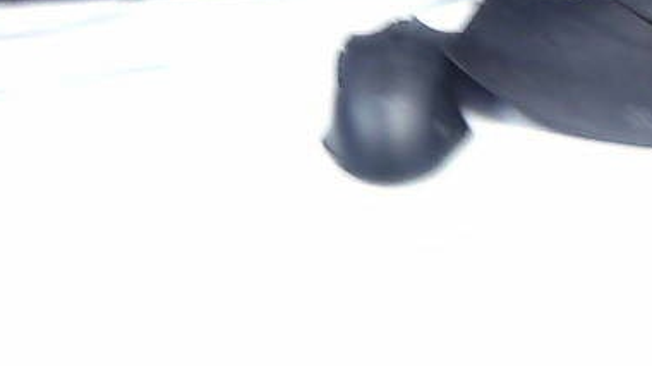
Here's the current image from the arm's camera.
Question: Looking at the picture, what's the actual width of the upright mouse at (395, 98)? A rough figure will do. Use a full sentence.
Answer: The width of the upright mouse at (395, 98) is 0.05 m.

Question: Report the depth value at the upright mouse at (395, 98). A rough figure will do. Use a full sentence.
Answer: From the lens, the upright mouse at (395, 98) is about 0.34 m away.

